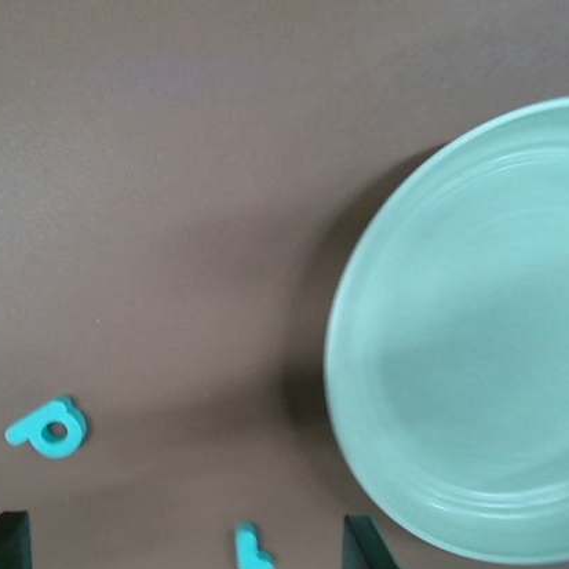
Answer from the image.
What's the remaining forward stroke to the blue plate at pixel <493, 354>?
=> 80 mm
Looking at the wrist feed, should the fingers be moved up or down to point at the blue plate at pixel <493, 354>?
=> up
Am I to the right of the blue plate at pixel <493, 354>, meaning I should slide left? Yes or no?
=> no
